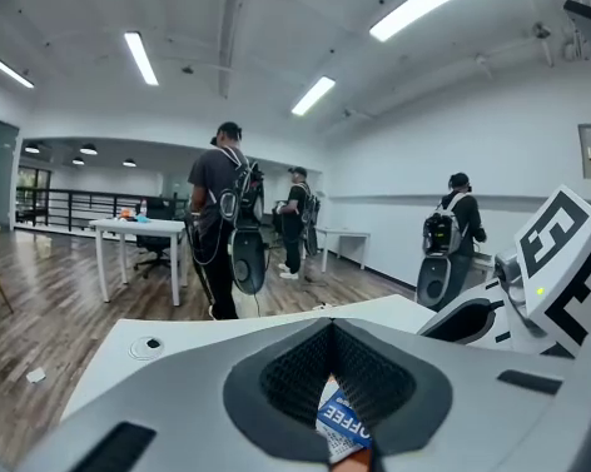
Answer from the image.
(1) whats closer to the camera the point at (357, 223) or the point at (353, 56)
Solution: the point at (353, 56)
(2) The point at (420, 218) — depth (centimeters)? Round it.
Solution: 237 centimetres
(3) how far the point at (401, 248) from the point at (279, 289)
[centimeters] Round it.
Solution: 195 centimetres
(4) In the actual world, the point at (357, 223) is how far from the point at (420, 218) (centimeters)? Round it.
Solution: 144 centimetres
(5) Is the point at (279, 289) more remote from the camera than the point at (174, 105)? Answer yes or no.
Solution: no
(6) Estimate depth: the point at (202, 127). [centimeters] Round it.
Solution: 353 centimetres
